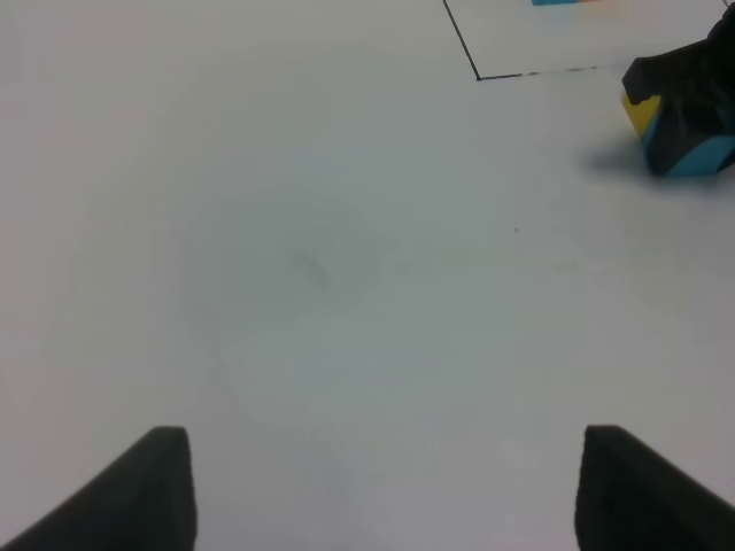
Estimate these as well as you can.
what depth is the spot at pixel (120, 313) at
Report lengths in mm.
Around 396mm
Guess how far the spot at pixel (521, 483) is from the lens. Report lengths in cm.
Around 34.6cm
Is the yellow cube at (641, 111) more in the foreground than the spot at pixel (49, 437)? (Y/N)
N
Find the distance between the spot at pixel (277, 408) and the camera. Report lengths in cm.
Around 36.6cm
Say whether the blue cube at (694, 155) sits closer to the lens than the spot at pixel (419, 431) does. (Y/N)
N
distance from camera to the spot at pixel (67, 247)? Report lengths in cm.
Around 42.1cm
